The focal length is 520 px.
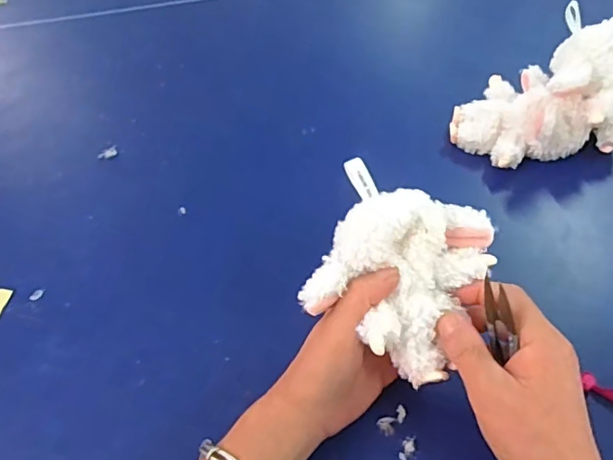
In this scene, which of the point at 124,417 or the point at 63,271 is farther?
the point at 63,271

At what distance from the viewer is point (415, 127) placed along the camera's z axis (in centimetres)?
57.9

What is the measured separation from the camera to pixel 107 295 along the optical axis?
0.492 meters

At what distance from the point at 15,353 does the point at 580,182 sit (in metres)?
0.544

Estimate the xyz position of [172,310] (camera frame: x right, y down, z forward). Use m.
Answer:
(-0.121, 0.073, 0.478)

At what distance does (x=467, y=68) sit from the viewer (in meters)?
0.653

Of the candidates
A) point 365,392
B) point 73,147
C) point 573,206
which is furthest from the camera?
point 73,147

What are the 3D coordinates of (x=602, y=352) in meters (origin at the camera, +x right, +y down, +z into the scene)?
(0.234, 0.097, 0.409)

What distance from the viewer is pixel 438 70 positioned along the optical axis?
0.654 m

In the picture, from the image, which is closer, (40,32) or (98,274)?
(98,274)

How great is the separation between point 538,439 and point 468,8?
62.7 centimetres

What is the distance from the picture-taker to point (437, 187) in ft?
1.686

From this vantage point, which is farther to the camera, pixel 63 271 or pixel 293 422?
pixel 63 271

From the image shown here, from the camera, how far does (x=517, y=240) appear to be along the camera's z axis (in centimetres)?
48.2

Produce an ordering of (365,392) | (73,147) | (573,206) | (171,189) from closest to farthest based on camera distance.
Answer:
(365,392)
(573,206)
(171,189)
(73,147)

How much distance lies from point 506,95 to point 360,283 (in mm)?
305

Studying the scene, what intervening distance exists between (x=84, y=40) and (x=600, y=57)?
0.629 metres

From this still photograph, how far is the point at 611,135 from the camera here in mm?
491

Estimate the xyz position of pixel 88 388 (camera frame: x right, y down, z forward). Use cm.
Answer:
(-17.4, 12.7, 42.6)

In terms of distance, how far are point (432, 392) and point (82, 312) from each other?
0.314 m

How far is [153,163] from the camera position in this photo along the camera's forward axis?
1.914 feet

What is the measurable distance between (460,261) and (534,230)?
0.178 metres

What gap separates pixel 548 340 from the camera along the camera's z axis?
0.308 metres
